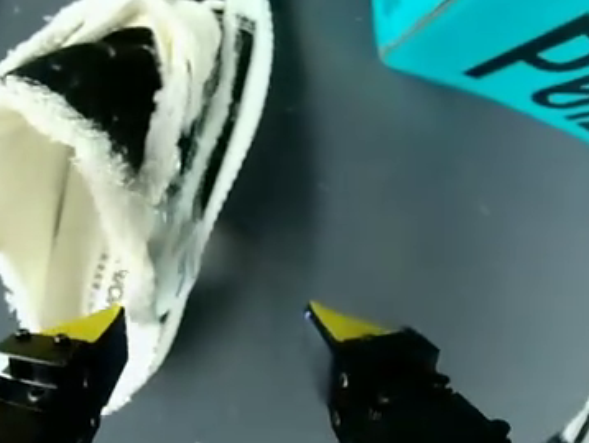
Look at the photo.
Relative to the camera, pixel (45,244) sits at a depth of 12.4 centimetres.
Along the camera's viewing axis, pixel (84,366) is 6.7 centimetres out.
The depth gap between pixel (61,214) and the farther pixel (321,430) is 8.3 centimetres.
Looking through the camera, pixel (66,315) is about 14.1 centimetres away.
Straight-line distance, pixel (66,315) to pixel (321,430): 18.1 centimetres.
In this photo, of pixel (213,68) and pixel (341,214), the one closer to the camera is pixel (213,68).
